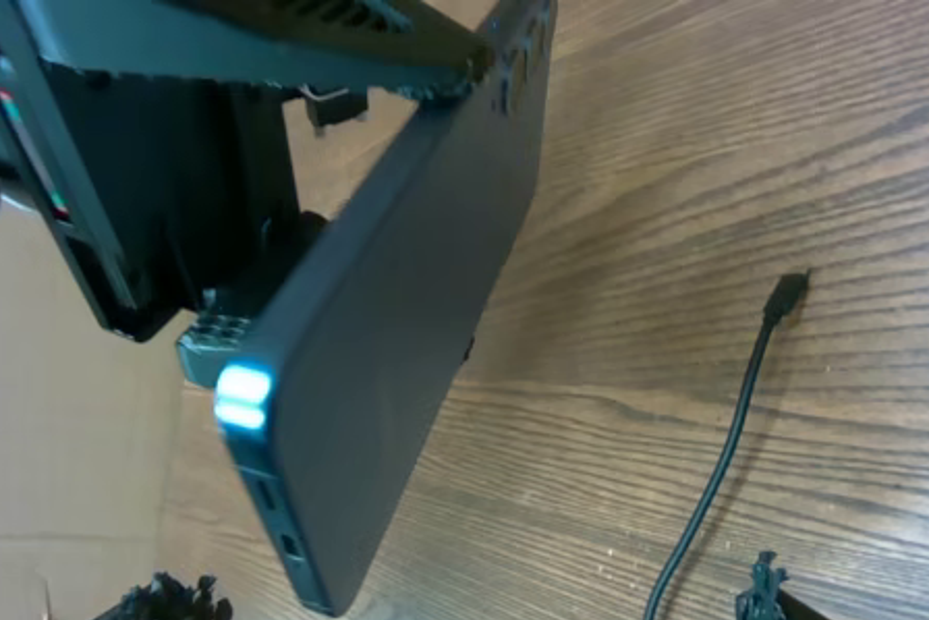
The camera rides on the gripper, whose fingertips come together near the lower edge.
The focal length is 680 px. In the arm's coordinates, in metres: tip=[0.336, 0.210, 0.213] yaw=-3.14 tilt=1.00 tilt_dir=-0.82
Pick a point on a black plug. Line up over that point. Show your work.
Black plug: at (789, 289)
Spot straight below the gripper: (924, 566)
Offset right in the picture ≈ -0.034 m
Offset up in the picture ≈ 0.113 m
Picture right, in the arm's axes = (cos(yaw), sin(yaw)) = (cos(-3.14), sin(-3.14)) = (-1.000, -0.002)
Picture up, in the arm's axes = (-sin(yaw), cos(yaw)) = (0.002, -1.000)
Move = offset right * picture right + offset up * picture up = -0.034 * (-1.000, -0.002) + 0.113 * (0.002, -1.000) = (0.034, -0.113) m
New position = tip + move = (0.336, 0.210) + (0.034, -0.113) = (0.370, 0.097) m
Length of the move = sqrt(0.034^2 + (-0.113)^2) = 0.118 m
Already lined up (within 0.02 m)? 0.118 >= 0.02, so no
